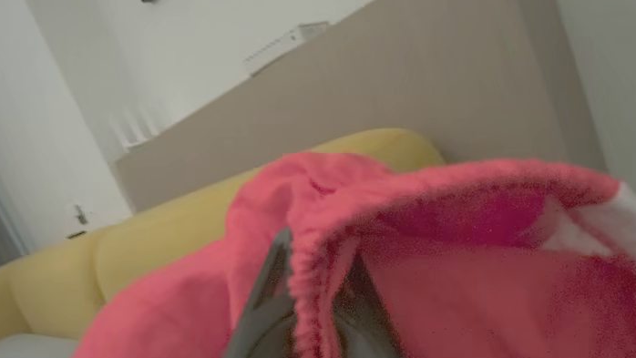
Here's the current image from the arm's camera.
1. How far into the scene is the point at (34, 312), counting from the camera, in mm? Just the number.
2038
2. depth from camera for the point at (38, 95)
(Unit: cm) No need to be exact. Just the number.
190
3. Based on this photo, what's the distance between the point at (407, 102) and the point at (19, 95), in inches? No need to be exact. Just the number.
77
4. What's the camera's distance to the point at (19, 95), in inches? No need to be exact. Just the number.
80
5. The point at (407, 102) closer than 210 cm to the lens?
Yes.
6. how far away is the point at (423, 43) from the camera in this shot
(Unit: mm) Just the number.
831
